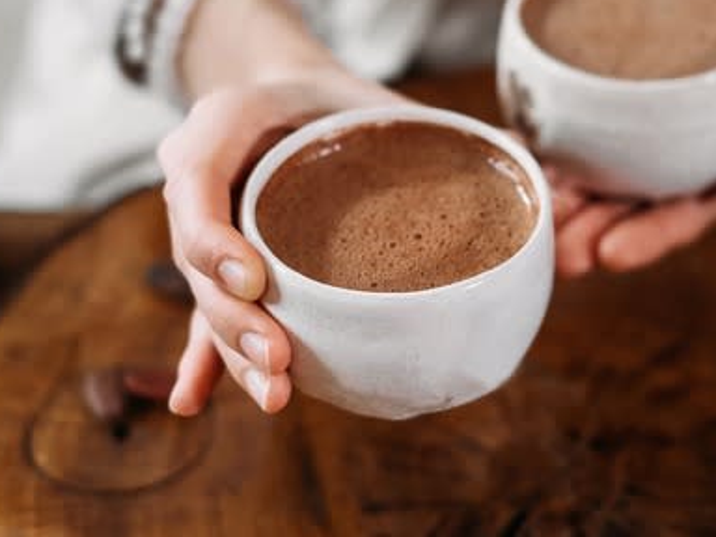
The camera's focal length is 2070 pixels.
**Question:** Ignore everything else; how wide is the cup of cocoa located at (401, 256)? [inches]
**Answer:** 3.8in.

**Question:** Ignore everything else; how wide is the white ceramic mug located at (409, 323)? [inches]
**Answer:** 3.6in.

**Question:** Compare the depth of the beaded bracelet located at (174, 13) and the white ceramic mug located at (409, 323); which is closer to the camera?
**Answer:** The white ceramic mug.

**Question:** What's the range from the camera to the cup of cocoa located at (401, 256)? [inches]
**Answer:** 24.5in.

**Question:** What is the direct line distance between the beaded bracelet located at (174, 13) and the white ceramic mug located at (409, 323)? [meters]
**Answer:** 0.234m.

